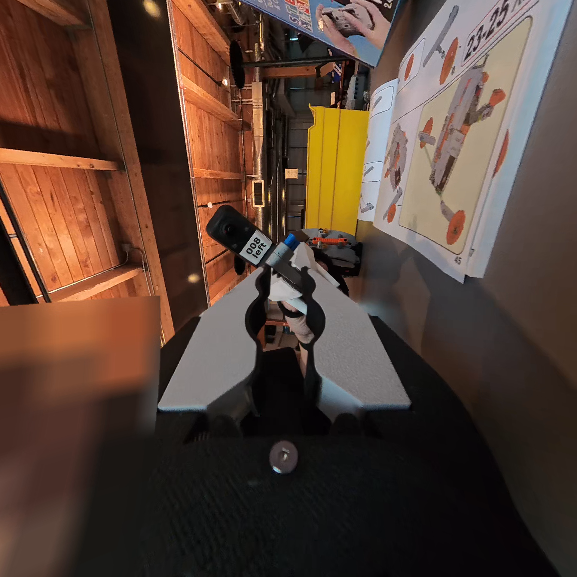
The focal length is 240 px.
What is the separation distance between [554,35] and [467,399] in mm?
111

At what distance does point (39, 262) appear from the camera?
7.605ft

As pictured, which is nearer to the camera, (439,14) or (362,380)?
(362,380)

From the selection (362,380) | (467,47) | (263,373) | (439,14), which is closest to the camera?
(362,380)

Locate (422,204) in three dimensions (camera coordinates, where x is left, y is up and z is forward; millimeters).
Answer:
(-78, 49, 141)

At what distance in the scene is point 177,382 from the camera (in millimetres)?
70

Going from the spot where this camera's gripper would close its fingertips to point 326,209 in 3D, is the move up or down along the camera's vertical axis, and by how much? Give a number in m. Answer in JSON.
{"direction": "up", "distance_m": 0.141}

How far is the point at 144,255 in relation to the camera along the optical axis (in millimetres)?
3267

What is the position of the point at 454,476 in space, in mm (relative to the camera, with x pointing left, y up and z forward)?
(-35, -39, 51)

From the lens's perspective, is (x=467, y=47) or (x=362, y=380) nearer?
(x=362, y=380)

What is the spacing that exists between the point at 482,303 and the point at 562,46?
0.234 feet

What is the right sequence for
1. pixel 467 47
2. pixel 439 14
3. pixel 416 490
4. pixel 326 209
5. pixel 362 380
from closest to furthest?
pixel 416 490, pixel 362 380, pixel 467 47, pixel 439 14, pixel 326 209

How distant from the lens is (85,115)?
263.1cm

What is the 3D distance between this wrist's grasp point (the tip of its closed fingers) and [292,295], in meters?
0.042

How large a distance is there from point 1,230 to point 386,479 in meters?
2.634

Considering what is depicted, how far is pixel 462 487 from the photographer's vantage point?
0.049 metres

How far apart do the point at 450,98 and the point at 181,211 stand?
3.384 metres

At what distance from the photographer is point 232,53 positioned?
256.5 centimetres

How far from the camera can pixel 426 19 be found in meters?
0.166

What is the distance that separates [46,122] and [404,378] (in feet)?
11.707

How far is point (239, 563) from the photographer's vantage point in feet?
0.124

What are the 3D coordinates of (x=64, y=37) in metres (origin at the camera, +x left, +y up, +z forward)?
(2.207, 2.473, 2.382)

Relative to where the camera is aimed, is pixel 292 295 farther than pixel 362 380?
Yes

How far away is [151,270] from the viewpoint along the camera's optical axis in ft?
11.000

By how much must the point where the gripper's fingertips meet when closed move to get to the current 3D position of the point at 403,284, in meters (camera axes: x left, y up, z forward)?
(-0.083, -0.011, 0.019)

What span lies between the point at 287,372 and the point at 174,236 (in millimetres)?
3256

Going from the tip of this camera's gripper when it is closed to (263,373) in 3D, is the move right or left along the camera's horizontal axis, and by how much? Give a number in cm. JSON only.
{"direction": "left", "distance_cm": 4.1}
